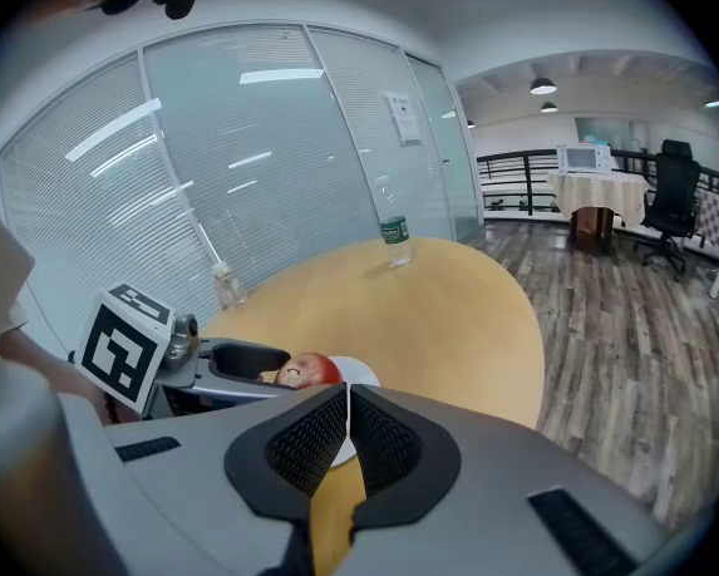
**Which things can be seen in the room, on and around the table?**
Red fruit, white plate, bottles, grippers, office chair, microwave

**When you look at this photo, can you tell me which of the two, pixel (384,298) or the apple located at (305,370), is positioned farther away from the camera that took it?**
Pixel (384,298)

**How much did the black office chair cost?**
Can't tell from the photo

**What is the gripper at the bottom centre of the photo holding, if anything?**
It doesn't appear to be holding anything, as its black jaws are closed together.

